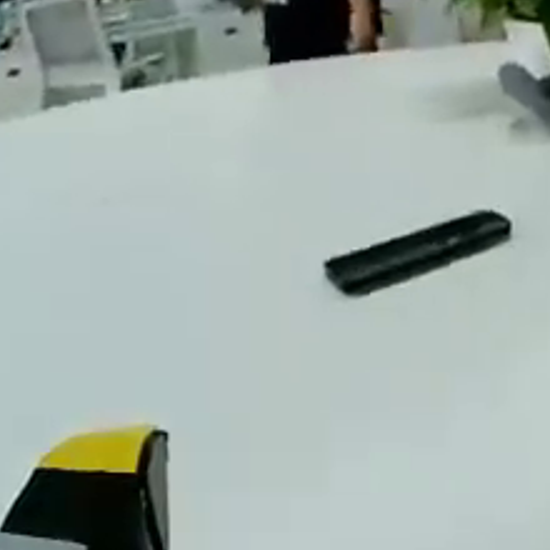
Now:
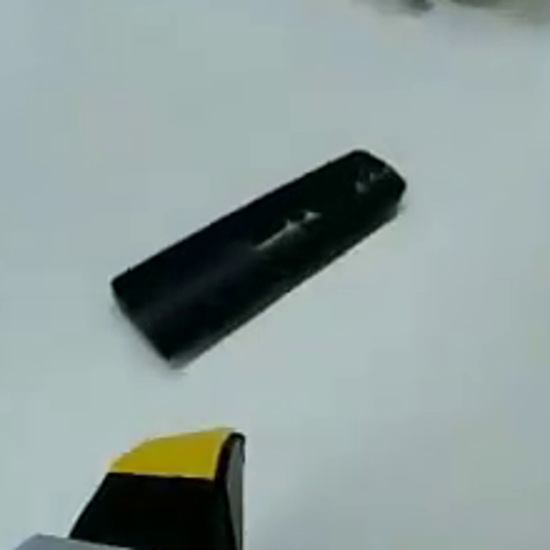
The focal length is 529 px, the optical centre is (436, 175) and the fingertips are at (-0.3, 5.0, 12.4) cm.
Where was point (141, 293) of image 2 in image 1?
[344, 264]
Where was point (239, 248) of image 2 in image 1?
[411, 249]
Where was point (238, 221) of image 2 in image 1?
[410, 239]
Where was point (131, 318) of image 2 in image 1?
[336, 275]
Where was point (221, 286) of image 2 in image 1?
[400, 265]
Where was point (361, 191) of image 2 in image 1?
[480, 231]
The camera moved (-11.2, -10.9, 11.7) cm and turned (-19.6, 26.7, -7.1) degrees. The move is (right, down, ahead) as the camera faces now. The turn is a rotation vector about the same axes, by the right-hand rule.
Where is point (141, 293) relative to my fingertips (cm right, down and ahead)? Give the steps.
In image 1: (344, 264)
Lens distortion: large, but it mostly cancels out here
With the camera's turn undone = (344, 264) rotated by (19.6, -26.7, 7.1) degrees = (39, 44)
Shift in y = 44 − 293 = -249 px
Pixels from centre = 44 − 175 = -131 px
Depth = (focal length × move down − pixels from centre × move ahead) ÷ shift = (529 × (-10.9) − (-131) × 11.7) ÷ (-249) = (-5766.1 − (-1532.7)) ÷ (-249) = -4233.4 ÷ (-249) = 17.0 cm
Right of the camera ≈ -10.9 cm
Down from the camera ≈ 4.4 cm
Offset = (right, down, depth) − fingertips = (-10.9, 4.4, 17.0) − (-0.3, 5.0, 12.4) = (-10.6, -0.6, 4.6) cm
Between the fingers? no
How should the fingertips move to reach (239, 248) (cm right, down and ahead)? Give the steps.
In image 1: (411, 249)
Lens distortion: large, but it mostly cancels out here
With the camera's turn undone = (411, 249) rotated by (19.6, -26.7, 7.1) degrees = (135, 38)
Shift in y = 38 − 248 = -210 px
Pixels from centre = 38 − 175 = -137 px
Depth = (focal length × move down − pixels from centre × move ahead) ÷ shift = (529 × (-10.9) − (-137) × 11.7) ÷ (-210) = (-5766.1 − (-1602.9)) ÷ (-210) = -4163.2 ÷ (-210) = 19.8 cm
Right of the camera ≈ -7.8 cm
Down from the camera ≈ 2.9 cm
Offset = (right, down, depth) − fingertips = (-7.8, 2.9, 19.8) − (-0.3, 5.0, 12.4) = (-7.5, -2.1, 7.4) cm
Between the fingers? no
